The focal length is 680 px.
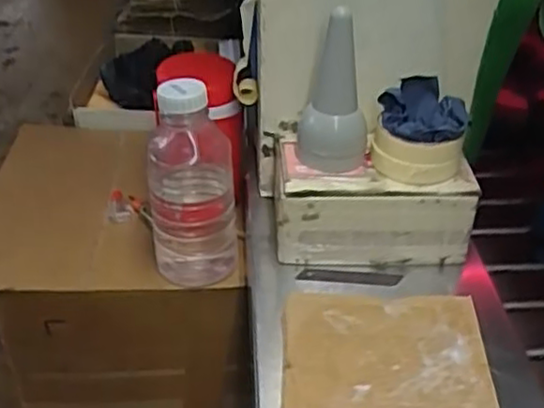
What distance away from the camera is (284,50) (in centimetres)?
78.2

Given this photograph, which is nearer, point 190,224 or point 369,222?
point 369,222

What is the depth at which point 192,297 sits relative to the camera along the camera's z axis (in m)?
0.790

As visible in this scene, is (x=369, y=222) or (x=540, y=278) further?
(x=540, y=278)

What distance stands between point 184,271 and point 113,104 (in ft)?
1.206

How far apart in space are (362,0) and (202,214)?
28.5cm

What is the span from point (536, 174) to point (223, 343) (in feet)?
1.645

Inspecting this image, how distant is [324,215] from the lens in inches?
25.68

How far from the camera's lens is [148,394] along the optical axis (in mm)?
900

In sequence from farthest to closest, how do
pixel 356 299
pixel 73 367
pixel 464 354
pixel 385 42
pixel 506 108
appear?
1. pixel 506 108
2. pixel 73 367
3. pixel 385 42
4. pixel 356 299
5. pixel 464 354

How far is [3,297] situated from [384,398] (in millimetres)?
456

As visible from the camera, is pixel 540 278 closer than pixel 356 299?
No

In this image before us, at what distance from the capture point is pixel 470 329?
59.7 centimetres

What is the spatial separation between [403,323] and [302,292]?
4.02 inches

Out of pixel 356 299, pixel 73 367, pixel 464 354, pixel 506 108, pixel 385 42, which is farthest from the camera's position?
pixel 506 108

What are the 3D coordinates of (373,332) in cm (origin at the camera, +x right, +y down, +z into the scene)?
(9.0, 11.4, 59.9)

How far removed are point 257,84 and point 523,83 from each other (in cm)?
66.8

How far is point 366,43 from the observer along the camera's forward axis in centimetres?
74.0

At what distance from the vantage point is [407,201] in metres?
0.649

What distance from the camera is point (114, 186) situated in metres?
0.911

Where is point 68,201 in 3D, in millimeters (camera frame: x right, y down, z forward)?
(-256, -4, 892)

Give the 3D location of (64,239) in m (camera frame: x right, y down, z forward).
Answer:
(-0.250, 0.043, 0.858)

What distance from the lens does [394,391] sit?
0.543m
